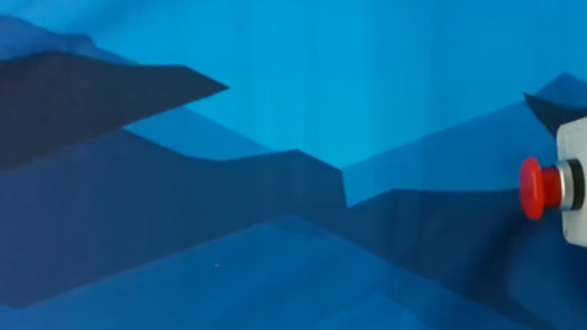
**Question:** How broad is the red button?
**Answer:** ~2.2 centimetres.

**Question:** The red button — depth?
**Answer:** ~39.9 centimetres.

